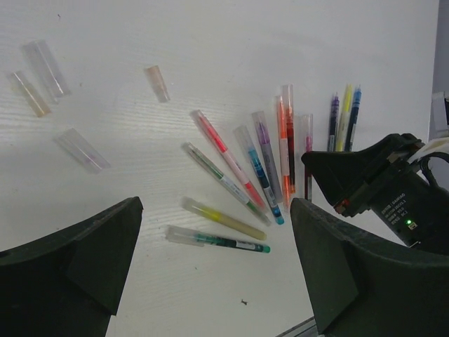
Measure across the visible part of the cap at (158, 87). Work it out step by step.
Actual size ~ 3.3 cm
Opposite edges: (151, 67), (164, 102)
Size in the image = sqrt((164 - 151)**2 + (102 - 67)**2) = 37 px
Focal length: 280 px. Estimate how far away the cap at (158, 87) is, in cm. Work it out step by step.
Depth = focal length * actual size / size in the image = 280 * 3.3 / 37 = 25.0 cm
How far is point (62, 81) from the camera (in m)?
0.213
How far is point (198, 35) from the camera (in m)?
0.275
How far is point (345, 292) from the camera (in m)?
0.082
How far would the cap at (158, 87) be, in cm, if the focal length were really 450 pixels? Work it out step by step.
Depth = focal length * actual size / size in the image = 450 * 3.3 / 37 = 40.1 cm
